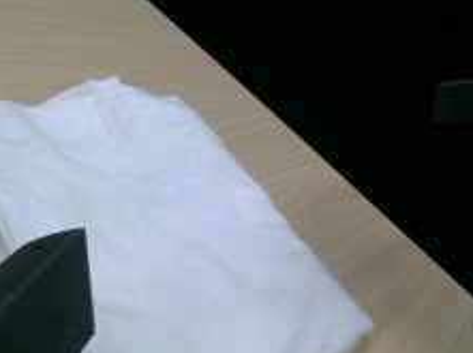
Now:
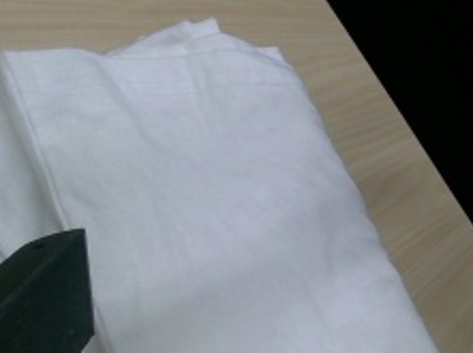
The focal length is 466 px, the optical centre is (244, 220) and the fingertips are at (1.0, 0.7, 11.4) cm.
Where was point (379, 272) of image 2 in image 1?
[290, 247]
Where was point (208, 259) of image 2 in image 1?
[128, 243]
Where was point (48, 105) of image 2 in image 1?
out of view
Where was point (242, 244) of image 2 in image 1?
[157, 230]
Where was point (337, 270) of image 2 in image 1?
[248, 246]
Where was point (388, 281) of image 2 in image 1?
[299, 253]
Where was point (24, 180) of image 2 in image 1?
out of view
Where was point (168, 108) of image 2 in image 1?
[82, 138]
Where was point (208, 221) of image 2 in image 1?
[124, 214]
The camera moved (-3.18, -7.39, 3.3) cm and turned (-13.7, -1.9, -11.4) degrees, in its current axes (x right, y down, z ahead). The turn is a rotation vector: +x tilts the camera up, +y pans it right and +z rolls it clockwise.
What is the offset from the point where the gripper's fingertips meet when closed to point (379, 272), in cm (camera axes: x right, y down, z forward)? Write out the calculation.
Match in image 1: (290, 247)
Lens distortion: small
Corrected for the turn = (290, 247) rotated by (13.7, 1.9, 11.4) degrees = (311, 146)
Shift in y = 146 − 272 = -126 px
Pixels from centre = 146 − 220 = -74 px
Depth = (focal length × move down − pixels from centre × move ahead) ÷ shift = (466 × (-7.39) − (-74) × 3.3) ÷ (-126) = (-3443.74 − (-244.2)) ÷ (-126) = -3199.54 ÷ (-126) = 25.4 cm
Right of the camera = (x − centre x) × depth ÷ focal length = (379 − 244) × 25.4 ÷ 466 = 7.4 cm
Down from the camera = (y − centre y) × depth ÷ focal length = (272 − 220) × 25.4 ÷ 466 = 2.8 cm
From the fingertips = (right, down, depth) − fingertips = (7.4, 2.8, 25.4) − (1.0, 0.7, 11.4) = (6.4, 2.1, 14.0) cm
Between the fingers? no
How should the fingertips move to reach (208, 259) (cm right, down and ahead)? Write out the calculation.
Match in image 1: (128, 243)
Lens distortion: small
Corrected for the turn = (128, 243) rotated by (13.7, 1.9, 11.4) degrees = (151, 109)
Shift in y = 109 − 259 = -150 px
Pixels from centre = 109 − 220 = -111 px
Depth = (focal length × move down − pixels from centre × move ahead) ÷ shift = (466 × (-7.39) − (-111) × 3.3) ÷ (-150) = (-3443.74 − (-366.3)) ÷ (-150) = -3077.44 ÷ (-150) = 20.5 cm
Right of the camera = (x − centre x) × depth ÷ focal length = (208 − 244) × 20.5 ÷ 466 = -1.6 cm
Down from the camera = (y − centre y) × depth ÷ focal length = (259 − 220) × 20.5 ÷ 466 = 1.7 cm
From the fingertips = (right, down, depth) − fingertips = (-1.6, 1.7, 20.5) − (1.0, 0.7, 11.4) = (-2.6, 1.0, 9.1) cm
Between the fingers? no
